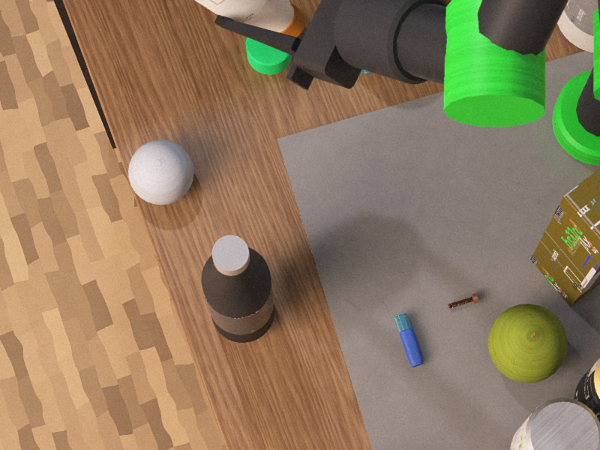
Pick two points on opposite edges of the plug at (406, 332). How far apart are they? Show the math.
Real size ≈ 5.0 cm
Edges: (400, 314), (417, 365)
Size in pixels = sqrt((417 - 400)^2 + (365 - 314)^2) = 54 px
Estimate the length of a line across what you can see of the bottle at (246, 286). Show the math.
Real size ≈ 5.8 cm
Edges: (205, 296), (271, 280)
Size in pixels = sqrt((271 - 205)^2 + (296 - 280)^2) = 68 px
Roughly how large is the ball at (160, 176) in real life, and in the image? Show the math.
Real size ≈ 6.0 cm
Edges: (160, 139), (160, 204)
Size in pixels = 204 - 139 = 65 px
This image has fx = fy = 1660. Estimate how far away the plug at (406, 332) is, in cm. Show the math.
Distance from the camera = focal length * real size / size in pixels = 1660 * 5.0 / 54 = 153.7 cm
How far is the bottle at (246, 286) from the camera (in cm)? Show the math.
Distance from the camera = focal length * real size / size in pixels = 1660 * 5.8 / 68 = 141.6 cm
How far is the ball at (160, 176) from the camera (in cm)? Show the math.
Distance from the camera = focal length * real size / size in pixels = 1660 * 6.0 / 65 = 153.2 cm
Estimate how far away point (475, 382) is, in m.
1.54
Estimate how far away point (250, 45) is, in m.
1.60
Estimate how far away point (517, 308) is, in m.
1.51
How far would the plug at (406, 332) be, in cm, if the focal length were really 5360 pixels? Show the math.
Distance from the camera = focal length * real size / size in pixels = 5360 * 5.0 / 54 = 496.3 cm
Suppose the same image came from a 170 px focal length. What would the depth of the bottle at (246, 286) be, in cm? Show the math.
Distance from the camera = focal length * real size / size in pixels = 170 * 5.8 / 68 = 14.5 cm
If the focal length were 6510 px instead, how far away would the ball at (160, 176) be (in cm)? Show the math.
Distance from the camera = focal length * real size / size in pixels = 6510 * 6.0 / 65 = 600.9 cm
